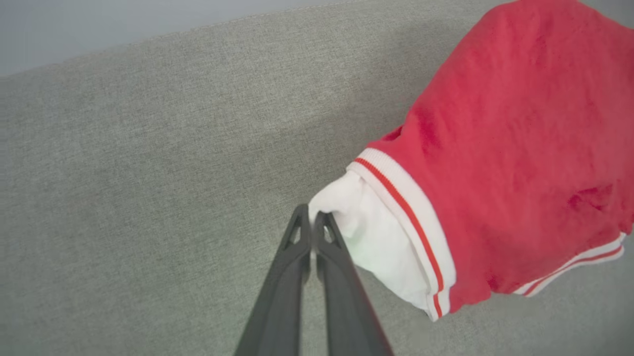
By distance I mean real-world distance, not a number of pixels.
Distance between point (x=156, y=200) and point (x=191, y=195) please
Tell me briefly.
Best guess: 2.4 cm.
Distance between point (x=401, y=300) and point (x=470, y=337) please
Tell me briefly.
Best guess: 7.8 cm.
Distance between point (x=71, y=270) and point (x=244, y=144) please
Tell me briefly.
Best guess: 14.3 cm.
